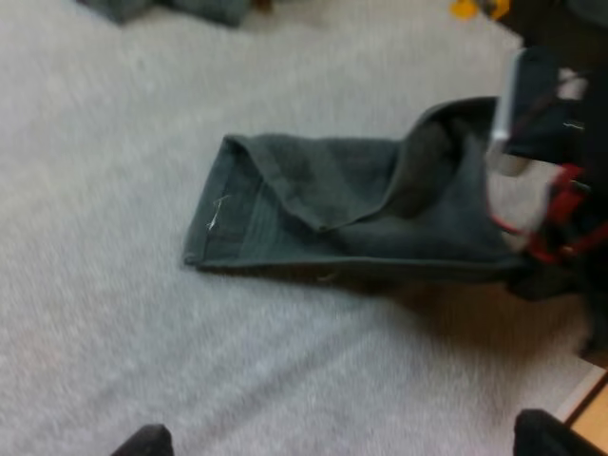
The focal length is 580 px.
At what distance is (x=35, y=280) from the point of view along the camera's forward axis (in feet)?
1.254

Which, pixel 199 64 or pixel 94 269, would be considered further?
pixel 199 64

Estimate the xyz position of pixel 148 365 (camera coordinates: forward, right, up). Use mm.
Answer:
(363, -104, -79)

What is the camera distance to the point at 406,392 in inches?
15.27

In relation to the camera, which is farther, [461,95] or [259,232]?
[461,95]

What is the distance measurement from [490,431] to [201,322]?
0.204 m

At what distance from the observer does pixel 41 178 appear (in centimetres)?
42.6

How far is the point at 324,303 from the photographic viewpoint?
413 mm

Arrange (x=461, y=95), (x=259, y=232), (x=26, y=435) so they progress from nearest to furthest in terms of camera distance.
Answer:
1. (x=26, y=435)
2. (x=259, y=232)
3. (x=461, y=95)

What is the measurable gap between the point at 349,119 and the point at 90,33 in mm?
248

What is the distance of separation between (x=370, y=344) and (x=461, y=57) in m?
0.355

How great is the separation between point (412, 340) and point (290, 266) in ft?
0.338

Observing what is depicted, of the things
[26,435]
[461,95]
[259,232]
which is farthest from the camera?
[461,95]

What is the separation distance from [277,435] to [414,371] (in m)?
0.104

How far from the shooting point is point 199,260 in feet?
1.356

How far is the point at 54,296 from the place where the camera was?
0.378 m

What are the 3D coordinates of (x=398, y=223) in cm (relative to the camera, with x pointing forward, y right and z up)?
(45.6, 6.6, 1.1)

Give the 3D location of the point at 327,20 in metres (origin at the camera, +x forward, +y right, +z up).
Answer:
(0.604, 0.013, 0.226)

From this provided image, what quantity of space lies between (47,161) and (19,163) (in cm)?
1.9

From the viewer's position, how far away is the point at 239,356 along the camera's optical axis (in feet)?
1.242

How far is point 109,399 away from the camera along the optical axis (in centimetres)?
34.8

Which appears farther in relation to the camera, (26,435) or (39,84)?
(39,84)

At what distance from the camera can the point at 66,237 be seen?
0.404 m
